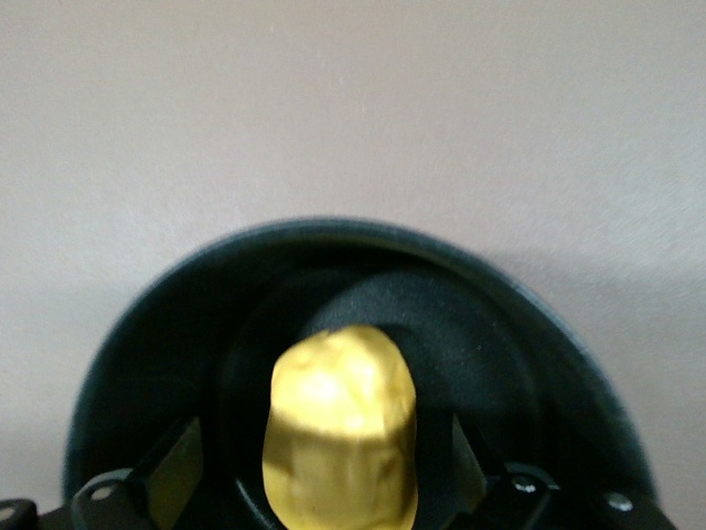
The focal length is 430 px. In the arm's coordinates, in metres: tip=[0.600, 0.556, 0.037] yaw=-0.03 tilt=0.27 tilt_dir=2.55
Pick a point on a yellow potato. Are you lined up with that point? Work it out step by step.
Yellow potato: at (342, 420)
Going straight down, the gripper lands at: (327, 422)
Offset right in the picture ~ 0.008 m
Offset up in the picture ~ 0.004 m
Picture right, in the arm's axes = (cos(yaw), sin(yaw)) = (cos(-0.03), sin(-0.03)) = (1.000, -0.030)
Picture up, in the arm's axes = (-sin(yaw), cos(yaw)) = (0.030, 1.000)
Move = offset right * picture right + offset up * picture up = 0.008 * (1.000, -0.030) + 0.004 * (0.030, 1.000) = (0.008, 0.004) m
New position = tip + move = (0.600, 0.556) + (0.008, 0.004) = (0.608, 0.560) m
Length of the move = sqrt(0.008**2 + 0.004**2) = 0.009 m
Lined up (within 0.02 m)? 0.009 < 0.02, so yes
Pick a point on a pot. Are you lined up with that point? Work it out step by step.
Pot: at (331, 237)
Going straight down, the gripper lands at: (327, 422)
Offset right in the picture ~ 0.005 m
Offset up in the picture ~ 0.070 m
Picture right, in the arm's axes = (cos(yaw), sin(yaw)) = (cos(-0.03), sin(-0.03)) = (1.000, -0.030)
Picture up, in the arm's axes = (-sin(yaw), cos(yaw)) = (0.030, 1.000)
Move = offset right * picture right + offset up * picture up = 0.005 * (1.000, -0.030) + 0.070 * (0.030, 1.000) = (0.007, 0.070) m
New position = tip + move = (0.600, 0.556) + (0.007, 0.070) = (0.607, 0.626) m
Length of the move = sqrt(0.007**2 + 0.070**2) = 0.070 m
Lined up (within 0.02 m)? 0.070 >= 0.02, so no
